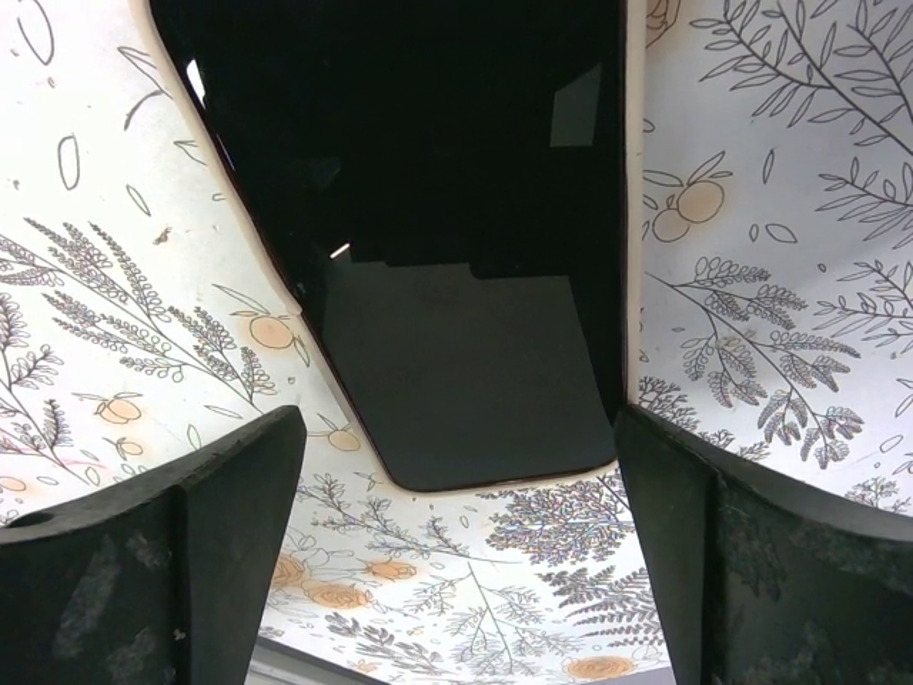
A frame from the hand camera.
Operator: Moving forward 4cm along where it's aimed, does the hand stay short of the black phone located at (422,150)?
Robot: no
Operator: teleop check: sideways distance from claw to the black phone located at (422,150)?
Robot: left 0.6cm
